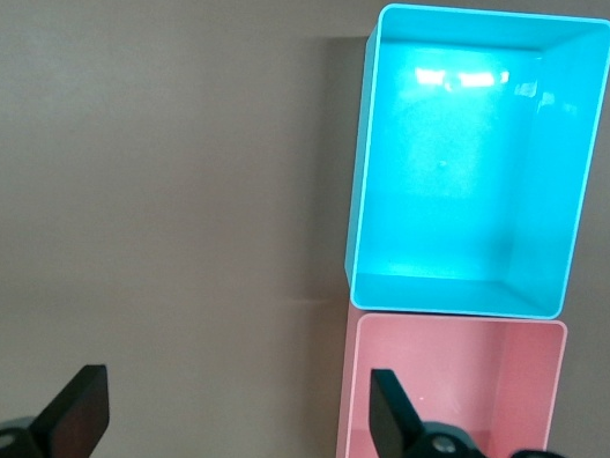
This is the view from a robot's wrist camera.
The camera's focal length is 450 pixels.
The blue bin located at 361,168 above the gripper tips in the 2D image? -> Yes.
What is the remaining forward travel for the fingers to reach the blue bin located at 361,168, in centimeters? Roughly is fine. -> About 34 centimetres.
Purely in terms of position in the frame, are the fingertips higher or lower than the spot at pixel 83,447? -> Higher.
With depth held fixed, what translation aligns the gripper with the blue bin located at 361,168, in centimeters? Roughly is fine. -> Right: 11 centimetres; up: 7 centimetres.
